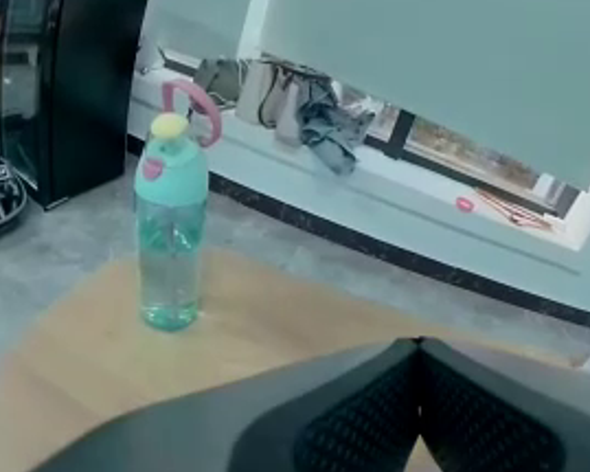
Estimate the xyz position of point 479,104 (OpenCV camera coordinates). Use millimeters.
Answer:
(748, -548, 1154)

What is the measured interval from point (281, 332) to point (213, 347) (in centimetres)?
9.8

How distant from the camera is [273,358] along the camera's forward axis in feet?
1.528

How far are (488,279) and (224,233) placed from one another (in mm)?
1180

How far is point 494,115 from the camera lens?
1.146 meters

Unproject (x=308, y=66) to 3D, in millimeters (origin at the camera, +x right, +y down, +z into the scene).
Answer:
(23, -708, 1312)

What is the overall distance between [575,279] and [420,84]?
118.7cm

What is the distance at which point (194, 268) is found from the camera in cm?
42.8

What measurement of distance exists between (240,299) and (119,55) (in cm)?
116.5

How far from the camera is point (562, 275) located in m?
1.197

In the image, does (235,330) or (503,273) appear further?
(503,273)

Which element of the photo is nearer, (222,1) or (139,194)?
(139,194)

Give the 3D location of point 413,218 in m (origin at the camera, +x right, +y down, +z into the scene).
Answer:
(0.486, -0.065, 1.323)

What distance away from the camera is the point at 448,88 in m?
1.181

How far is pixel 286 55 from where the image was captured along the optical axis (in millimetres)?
1423

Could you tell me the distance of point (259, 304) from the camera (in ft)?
1.777

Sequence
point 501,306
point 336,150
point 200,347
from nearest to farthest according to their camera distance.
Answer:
point 200,347
point 336,150
point 501,306

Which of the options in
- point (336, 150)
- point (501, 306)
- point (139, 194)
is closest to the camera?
point (139, 194)

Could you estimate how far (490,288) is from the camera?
4.490 ft

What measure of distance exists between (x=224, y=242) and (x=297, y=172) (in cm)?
41.1

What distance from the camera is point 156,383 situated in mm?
410

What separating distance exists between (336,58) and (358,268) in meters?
0.935

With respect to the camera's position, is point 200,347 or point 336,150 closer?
point 200,347
